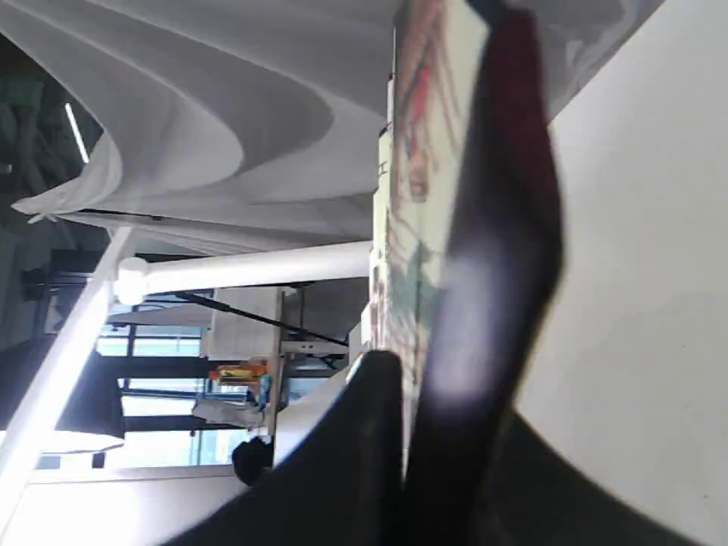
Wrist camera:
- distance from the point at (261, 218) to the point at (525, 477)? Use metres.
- approx 2.66m
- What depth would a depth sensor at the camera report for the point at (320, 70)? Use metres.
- Estimated at 1.81m.
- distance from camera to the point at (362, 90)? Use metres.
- Roughly 1.90m from the viewpoint.
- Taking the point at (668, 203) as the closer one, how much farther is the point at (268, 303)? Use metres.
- Looks like 2.47m.
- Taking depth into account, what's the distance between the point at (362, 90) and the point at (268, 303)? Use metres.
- I'd say 1.21m.
